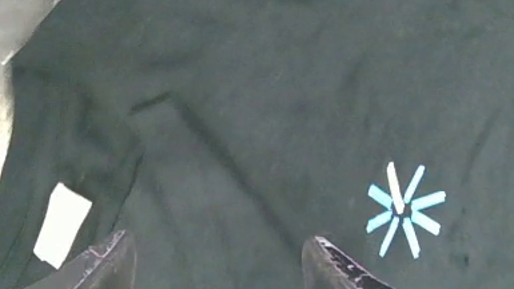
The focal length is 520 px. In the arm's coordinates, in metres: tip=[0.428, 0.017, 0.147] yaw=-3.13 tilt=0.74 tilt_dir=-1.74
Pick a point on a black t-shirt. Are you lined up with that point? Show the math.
Black t-shirt: pixel (322, 20)
Spot straight below the gripper: (180, 179)
Error right in the image ~ 0.075 m
Error up in the image ~ 0.086 m
Image right, in the arm's axes = (cos(yaw), sin(yaw)) = (cos(-3.13), sin(-3.13)) = (-1.000, -0.012)
Image up, in the arm's axes = (-sin(yaw), cos(yaw)) = (0.012, -1.000)
Move = error right * image right + error up * image up = 0.075 * (-1.000, -0.012) + 0.086 * (0.012, -1.000) = (-0.074, -0.087) m
New position = tip + move = (0.428, 0.017) + (-0.074, -0.087) = (0.354, -0.070) m
Distance to move = sqrt((-0.074)**2 + (-0.087)**2) = 0.114 m
Lined up (within 0.02 m)? 0.114 >= 0.02, so no
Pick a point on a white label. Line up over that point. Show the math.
White label: pixel (67, 212)
Spot straight below the gripper: (180, 179)
Error right in the image ~ -0.060 m
Error up in the image ~ -0.016 m
Image right, in the arm's axes = (cos(yaw), sin(yaw)) = (cos(-3.13), sin(-3.13)) = (-1.000, -0.012)
Image up, in the arm's axes = (-sin(yaw), cos(yaw)) = (0.012, -1.000)
Move = error right * image right + error up * image up = -0.060 * (-1.000, -0.012) + (-0.016) * (0.012, -1.000) = (0.060, 0.017) m
New position = tip + move = (0.428, 0.017) + (0.060, 0.017) = (0.488, 0.034) m
Distance to move = sqrt(0.060**2 + 0.017**2) = 0.062 m
Lined up before the move (within 0.02 m)? 0.062 >= 0.02, so no
